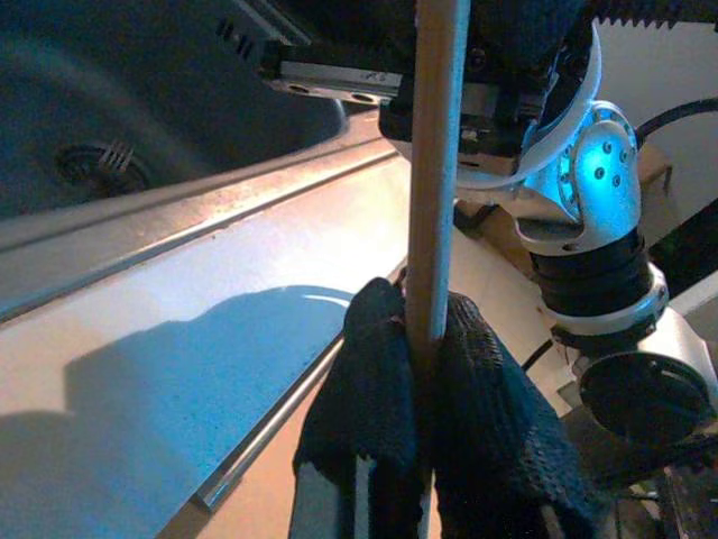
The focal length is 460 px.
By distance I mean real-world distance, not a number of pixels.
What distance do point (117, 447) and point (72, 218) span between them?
8.1 centimetres

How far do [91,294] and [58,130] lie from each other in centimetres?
38.8

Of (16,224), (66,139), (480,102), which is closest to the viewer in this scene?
(480,102)

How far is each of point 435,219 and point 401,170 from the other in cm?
29.1

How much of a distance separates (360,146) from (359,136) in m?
0.016

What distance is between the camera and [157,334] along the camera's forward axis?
14.7 cm

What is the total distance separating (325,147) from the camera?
0.991ft

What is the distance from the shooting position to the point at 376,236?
0.270 m

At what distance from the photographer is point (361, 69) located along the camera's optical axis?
0.441 feet

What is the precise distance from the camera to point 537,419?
0.202 ft

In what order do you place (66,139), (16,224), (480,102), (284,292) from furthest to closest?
(66,139)
(284,292)
(16,224)
(480,102)

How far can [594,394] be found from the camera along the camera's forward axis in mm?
254

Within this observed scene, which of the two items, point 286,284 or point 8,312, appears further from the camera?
point 286,284

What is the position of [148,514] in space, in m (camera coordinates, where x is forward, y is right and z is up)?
(0.117, -0.055, -0.063)

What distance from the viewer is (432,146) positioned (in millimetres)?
72

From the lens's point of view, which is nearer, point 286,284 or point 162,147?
point 286,284

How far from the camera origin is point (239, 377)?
0.157m

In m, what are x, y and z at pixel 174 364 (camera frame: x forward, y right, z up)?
(0.145, -0.060, -0.031)

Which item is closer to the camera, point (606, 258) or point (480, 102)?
point (480, 102)

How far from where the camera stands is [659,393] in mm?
236

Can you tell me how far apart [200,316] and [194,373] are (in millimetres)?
23

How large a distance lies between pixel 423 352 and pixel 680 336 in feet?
0.743

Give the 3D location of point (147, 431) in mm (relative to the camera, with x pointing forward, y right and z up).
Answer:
(128, -61, -46)
